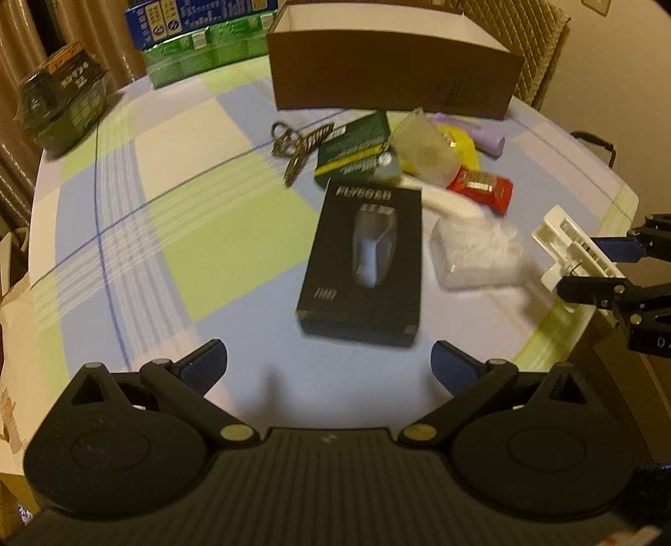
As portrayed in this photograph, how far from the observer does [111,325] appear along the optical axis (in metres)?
0.243

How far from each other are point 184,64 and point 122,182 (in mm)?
292

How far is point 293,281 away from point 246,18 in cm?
52.5

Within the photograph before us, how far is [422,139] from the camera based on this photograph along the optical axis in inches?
11.24

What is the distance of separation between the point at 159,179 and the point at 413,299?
332 millimetres

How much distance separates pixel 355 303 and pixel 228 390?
0.387ft

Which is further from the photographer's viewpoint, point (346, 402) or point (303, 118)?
point (303, 118)

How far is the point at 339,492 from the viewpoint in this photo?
0.044 metres

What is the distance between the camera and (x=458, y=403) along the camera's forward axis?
0.231 feet

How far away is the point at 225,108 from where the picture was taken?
16.43 inches

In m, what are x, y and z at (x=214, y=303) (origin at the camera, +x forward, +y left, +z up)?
(0.255, 0.099, -0.031)

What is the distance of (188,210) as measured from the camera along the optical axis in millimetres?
313

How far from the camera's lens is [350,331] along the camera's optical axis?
210 millimetres

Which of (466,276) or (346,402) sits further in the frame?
(466,276)

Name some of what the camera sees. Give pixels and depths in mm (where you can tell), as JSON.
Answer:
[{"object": "checked tablecloth", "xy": [177, 219], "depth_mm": 307}, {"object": "yellow packet", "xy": [460, 143], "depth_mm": 330}, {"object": "black shaver box", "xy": [363, 261], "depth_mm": 219}, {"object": "purple tube", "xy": [487, 137], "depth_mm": 331}, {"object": "open brown cardboard box", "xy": [395, 80], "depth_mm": 356}, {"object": "clear container", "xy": [424, 148]}]

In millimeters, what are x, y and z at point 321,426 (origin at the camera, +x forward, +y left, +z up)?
(202, 5, -113)

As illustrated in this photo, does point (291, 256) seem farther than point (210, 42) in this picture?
No

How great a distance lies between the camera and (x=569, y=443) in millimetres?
44
